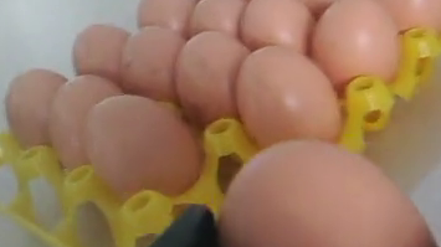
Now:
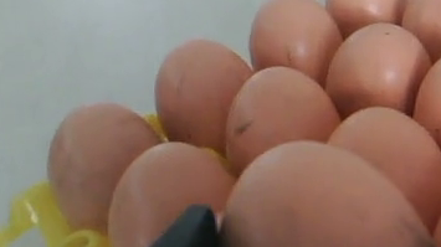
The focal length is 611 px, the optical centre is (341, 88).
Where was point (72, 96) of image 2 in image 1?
hidden
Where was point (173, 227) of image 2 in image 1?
on the gripper
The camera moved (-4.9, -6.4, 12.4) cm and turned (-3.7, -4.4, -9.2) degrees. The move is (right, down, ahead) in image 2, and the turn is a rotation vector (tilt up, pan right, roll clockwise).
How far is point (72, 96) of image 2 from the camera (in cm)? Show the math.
In image 1: hidden, so can't triangulate
Estimated depth ~ 38.7 cm
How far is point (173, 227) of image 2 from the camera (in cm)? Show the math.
In image 1: it moves with the camera, so can't triangulate
Estimated depth ~ 10.6 cm
